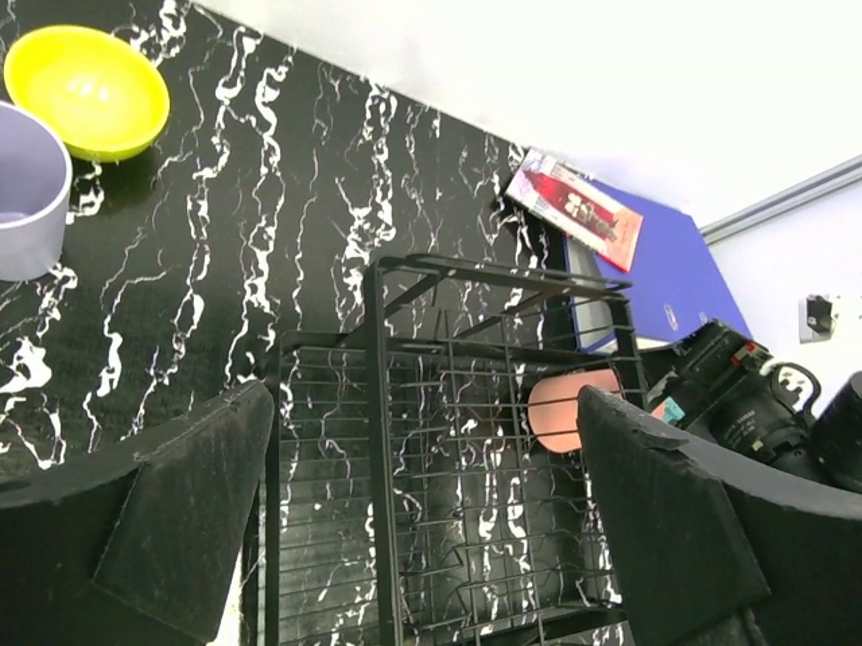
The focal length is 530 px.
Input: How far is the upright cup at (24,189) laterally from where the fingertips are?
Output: left by 30.6 centimeters
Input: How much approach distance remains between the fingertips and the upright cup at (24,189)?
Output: 24.8 centimeters
